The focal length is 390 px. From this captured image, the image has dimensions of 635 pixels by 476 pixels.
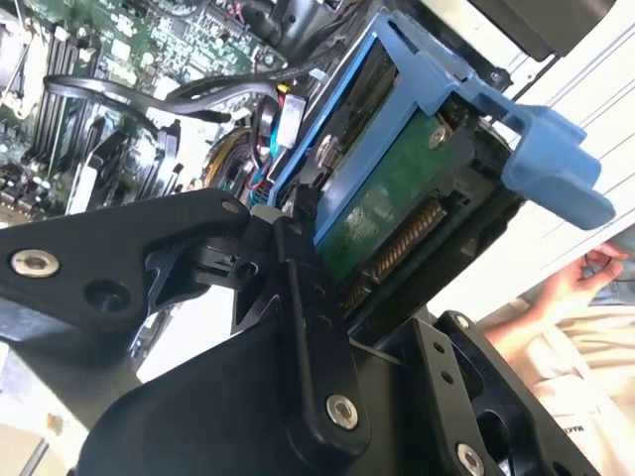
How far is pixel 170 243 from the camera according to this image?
84 millimetres

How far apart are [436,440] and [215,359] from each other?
4.3 centimetres

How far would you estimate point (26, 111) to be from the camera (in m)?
0.366

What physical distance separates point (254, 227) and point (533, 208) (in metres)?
0.390

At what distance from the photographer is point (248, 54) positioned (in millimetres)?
318

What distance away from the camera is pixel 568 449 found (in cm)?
8.3

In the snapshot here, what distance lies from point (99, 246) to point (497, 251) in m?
0.453

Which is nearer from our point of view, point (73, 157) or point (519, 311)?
point (73, 157)

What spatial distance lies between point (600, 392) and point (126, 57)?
2.388ft

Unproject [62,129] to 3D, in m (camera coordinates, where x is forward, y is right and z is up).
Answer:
(0.349, -0.228, 0.097)

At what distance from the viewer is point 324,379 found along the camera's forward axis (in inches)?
2.67

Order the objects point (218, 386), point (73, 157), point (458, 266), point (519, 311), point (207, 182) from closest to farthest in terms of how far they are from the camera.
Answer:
point (218, 386), point (458, 266), point (207, 182), point (73, 157), point (519, 311)

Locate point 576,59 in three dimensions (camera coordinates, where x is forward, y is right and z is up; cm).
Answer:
(31.9, 21.4, 14.6)

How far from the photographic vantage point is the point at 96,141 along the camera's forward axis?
1.220 ft

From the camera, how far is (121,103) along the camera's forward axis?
0.205 metres

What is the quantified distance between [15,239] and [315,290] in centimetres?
5.7

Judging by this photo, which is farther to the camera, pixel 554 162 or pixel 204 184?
pixel 204 184

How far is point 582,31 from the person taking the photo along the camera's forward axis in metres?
0.158

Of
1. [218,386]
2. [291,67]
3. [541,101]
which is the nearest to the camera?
[218,386]

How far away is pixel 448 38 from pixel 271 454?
0.182 metres

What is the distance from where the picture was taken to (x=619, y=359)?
60.8cm

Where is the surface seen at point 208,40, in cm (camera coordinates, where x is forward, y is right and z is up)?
(31.5, -8.7, 15.9)

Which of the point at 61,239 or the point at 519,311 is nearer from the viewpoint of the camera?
the point at 61,239
